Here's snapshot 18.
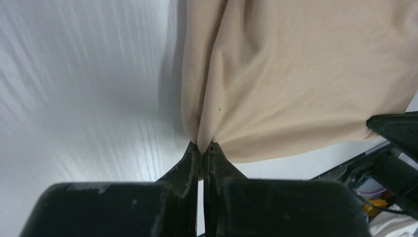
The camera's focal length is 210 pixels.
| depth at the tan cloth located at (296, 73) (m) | 0.158 |
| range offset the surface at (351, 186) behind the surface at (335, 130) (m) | 0.210 |
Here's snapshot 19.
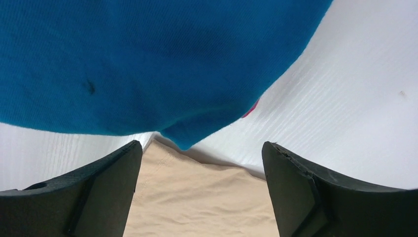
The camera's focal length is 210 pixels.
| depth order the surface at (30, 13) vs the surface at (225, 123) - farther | surface at (225, 123) |
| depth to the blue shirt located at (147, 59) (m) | 0.079 |
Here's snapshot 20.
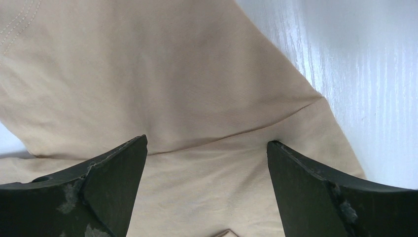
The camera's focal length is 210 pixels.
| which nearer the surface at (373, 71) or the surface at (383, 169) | surface at (373, 71) |
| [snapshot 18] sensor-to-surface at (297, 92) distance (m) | 0.169 |
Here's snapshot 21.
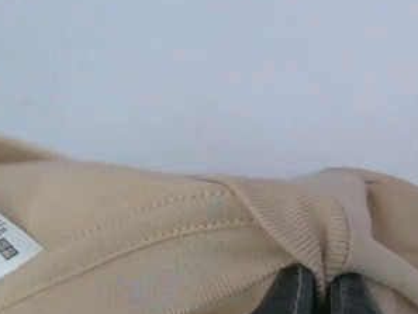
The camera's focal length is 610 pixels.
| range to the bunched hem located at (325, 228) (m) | 0.131 |
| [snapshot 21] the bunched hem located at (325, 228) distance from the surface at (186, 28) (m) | 0.464 |
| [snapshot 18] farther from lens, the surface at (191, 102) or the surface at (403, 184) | surface at (403, 184) |
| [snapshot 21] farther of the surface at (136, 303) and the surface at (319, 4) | surface at (319, 4) |
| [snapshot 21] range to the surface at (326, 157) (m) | 0.479 |
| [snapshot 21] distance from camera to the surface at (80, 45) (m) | 0.598 |
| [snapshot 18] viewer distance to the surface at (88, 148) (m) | 0.125 |
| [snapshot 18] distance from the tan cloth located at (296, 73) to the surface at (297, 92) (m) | 0.017 |
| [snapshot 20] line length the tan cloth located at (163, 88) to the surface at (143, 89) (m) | 0.014 |
